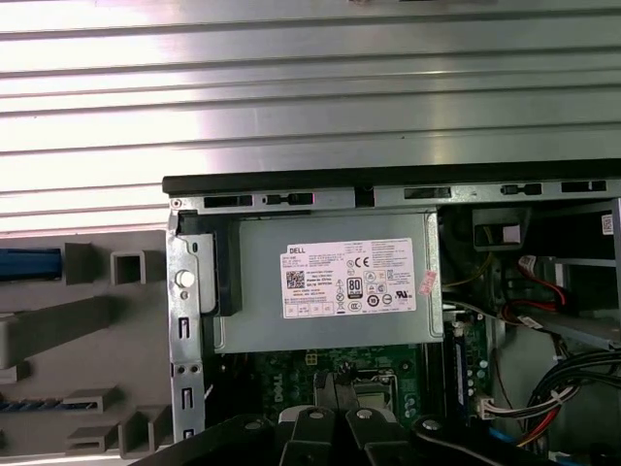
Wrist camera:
Which is closest to the camera between point (307,139) and point (371,432)? Answer: point (371,432)
Which is further into the scene, point (257,310) or point (526,383)? Answer: point (526,383)
What's the 3D distance point (171,35) to point (257,310)? Answer: 31.4 cm
Distance of point (42,177) from the lens? Answer: 37.9 cm
What depth would a depth sensor at the camera report for point (171,35)? Answer: 38.4 cm
